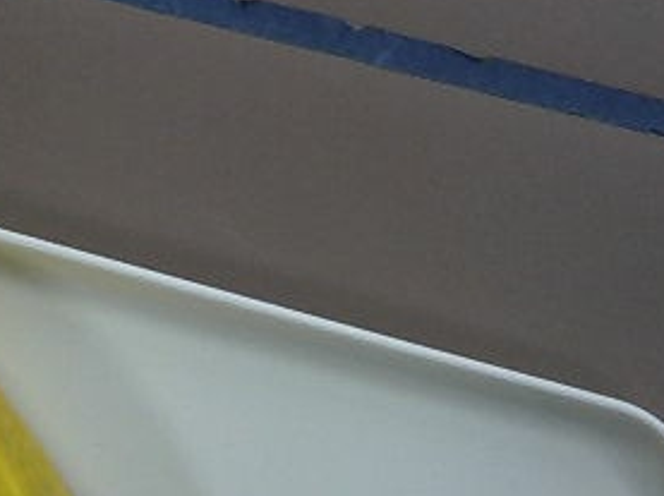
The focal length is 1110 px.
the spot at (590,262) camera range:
31.0 centimeters
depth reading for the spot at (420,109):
30.2 centimeters
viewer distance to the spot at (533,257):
30.7 centimeters
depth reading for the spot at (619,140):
31.1 centimeters
